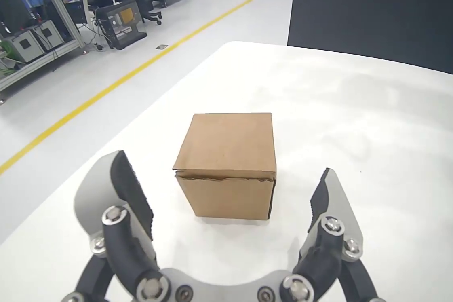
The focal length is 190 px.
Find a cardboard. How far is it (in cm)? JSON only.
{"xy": [225, 166], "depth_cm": 15.1}
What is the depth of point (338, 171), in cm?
23.9
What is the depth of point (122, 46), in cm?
239.5
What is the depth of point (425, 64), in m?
0.751
